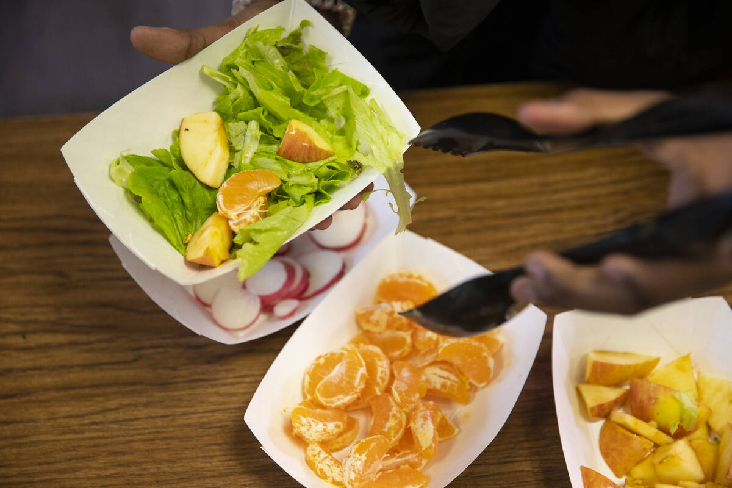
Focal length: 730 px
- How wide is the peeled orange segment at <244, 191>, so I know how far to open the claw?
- 0.018 m.
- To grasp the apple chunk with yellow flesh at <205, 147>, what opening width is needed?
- 0.026 m.
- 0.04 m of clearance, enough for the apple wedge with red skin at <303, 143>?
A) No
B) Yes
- B)
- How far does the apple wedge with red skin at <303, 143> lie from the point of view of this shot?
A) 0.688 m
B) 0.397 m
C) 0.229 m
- B)
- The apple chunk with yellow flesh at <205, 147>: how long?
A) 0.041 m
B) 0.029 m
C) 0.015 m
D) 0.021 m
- A)
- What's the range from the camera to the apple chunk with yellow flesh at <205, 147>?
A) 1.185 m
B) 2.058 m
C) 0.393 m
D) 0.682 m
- C)
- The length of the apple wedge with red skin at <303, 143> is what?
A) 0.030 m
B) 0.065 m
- A)
